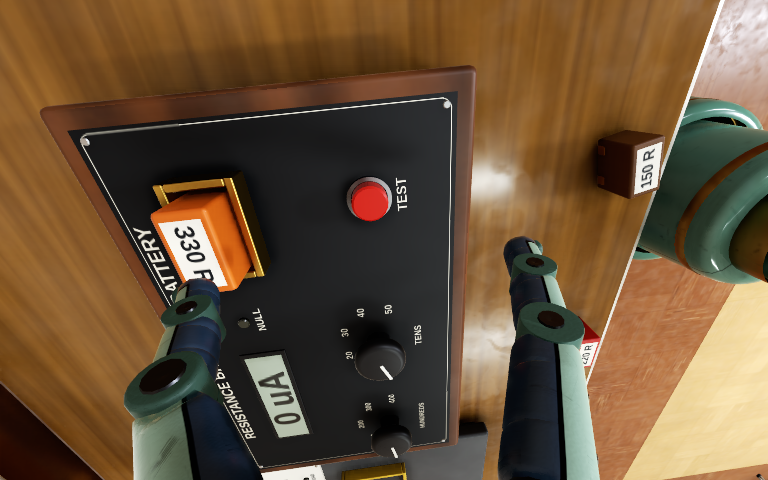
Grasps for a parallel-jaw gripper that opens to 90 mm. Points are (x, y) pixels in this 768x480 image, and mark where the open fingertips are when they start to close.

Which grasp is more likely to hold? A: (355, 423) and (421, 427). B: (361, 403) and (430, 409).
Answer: A

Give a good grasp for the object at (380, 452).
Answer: [[356, 429], [422, 420]]

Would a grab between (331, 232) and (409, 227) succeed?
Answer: No

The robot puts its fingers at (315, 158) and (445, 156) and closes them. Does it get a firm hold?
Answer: No

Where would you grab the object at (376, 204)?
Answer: [[329, 202], [408, 193]]

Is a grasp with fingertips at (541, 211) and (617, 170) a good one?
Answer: No

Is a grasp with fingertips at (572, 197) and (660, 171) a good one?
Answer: Yes

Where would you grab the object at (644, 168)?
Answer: [[612, 208], [623, 105]]

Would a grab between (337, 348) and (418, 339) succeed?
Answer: Yes

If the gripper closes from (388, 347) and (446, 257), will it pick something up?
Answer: No

